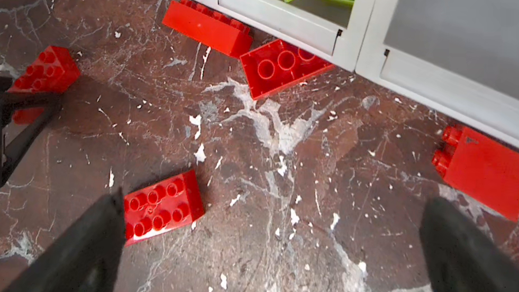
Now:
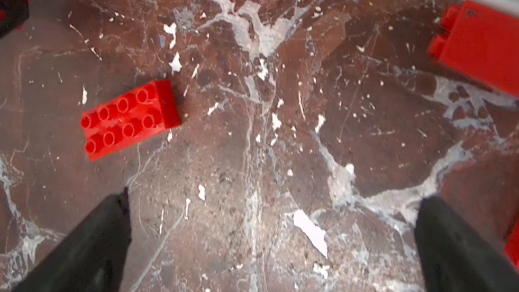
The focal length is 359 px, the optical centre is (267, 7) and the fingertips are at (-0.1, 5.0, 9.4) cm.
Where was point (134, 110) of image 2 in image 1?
[163, 202]
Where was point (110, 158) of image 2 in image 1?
[138, 246]
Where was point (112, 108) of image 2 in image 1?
[142, 198]
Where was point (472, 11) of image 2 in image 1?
[470, 139]
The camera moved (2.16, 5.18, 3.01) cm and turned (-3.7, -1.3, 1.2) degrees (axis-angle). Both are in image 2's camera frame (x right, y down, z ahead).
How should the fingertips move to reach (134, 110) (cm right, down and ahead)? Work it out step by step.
Match in image 1: (163, 202)
Lens distortion: small, but non-square pixels can throw off triangulation
Depth by eye: about 24.0 cm
Right of the camera: about -8.9 cm
Down from the camera: about 6.4 cm
Offset = (right, down, depth) - fingertips = (-8.9, 6.4, 24.0) - (-0.1, 5.0, 9.4) = (-8.8, 1.4, 14.6) cm
Between the fingers? no
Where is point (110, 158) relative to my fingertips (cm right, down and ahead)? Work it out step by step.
Match in image 1: (138, 246)
Lens distortion: small, but non-square pixels can throw off triangulation
Depth by eye: about 26.1 cm
Right of the camera: about -11.4 cm
Down from the camera: about 10.3 cm
Offset = (right, down, depth) - fingertips = (-11.4, 10.3, 26.1) - (-0.1, 5.0, 9.4) = (-11.3, 5.3, 16.7) cm
Between the fingers? no
